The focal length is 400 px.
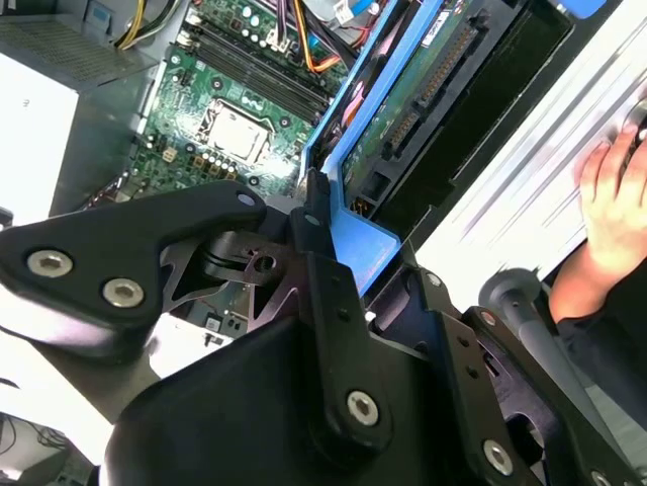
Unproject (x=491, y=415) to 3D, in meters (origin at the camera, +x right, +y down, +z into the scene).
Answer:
(0.033, 0.034, 0.076)

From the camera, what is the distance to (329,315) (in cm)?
7.9

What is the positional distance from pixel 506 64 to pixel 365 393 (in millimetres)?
101

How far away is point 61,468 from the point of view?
6.182ft

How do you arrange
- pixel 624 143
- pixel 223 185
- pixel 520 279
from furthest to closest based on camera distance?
pixel 520 279 > pixel 624 143 > pixel 223 185

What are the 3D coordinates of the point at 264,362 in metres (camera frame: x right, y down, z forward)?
(-0.010, 0.022, 0.070)

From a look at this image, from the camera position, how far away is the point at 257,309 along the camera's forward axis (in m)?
0.108

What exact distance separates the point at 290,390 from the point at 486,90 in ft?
0.336

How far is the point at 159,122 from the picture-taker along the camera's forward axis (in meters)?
0.410

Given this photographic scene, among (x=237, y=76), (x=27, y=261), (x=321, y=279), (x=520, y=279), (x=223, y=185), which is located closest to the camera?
(x=27, y=261)

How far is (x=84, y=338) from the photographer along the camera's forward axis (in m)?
0.062

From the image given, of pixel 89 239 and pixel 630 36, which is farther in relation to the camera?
pixel 630 36

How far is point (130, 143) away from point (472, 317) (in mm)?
418

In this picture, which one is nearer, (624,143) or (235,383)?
(235,383)

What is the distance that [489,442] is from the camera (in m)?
0.070

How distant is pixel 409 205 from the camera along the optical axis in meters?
0.137

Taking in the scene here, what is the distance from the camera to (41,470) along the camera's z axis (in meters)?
1.886

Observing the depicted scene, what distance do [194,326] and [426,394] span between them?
29.5 centimetres

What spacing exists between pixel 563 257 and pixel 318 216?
1.642 feet

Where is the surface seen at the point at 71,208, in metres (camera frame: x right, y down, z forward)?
(-0.219, -0.028, 0.346)

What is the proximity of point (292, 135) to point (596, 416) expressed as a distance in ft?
1.481

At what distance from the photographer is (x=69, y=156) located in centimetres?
29.2
